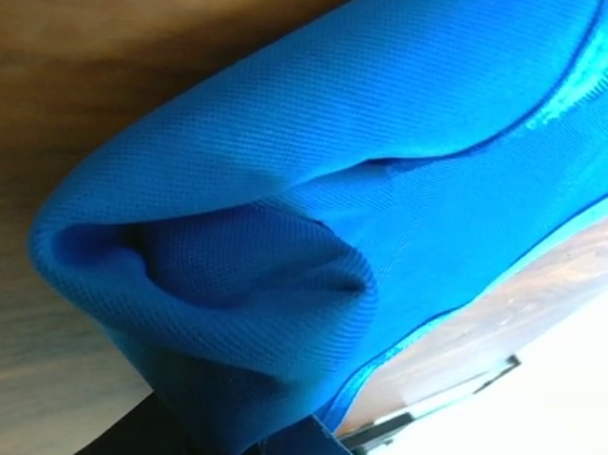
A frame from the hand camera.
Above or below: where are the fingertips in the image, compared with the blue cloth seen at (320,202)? below
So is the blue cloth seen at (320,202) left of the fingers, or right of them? right
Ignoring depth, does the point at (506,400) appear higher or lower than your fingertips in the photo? lower
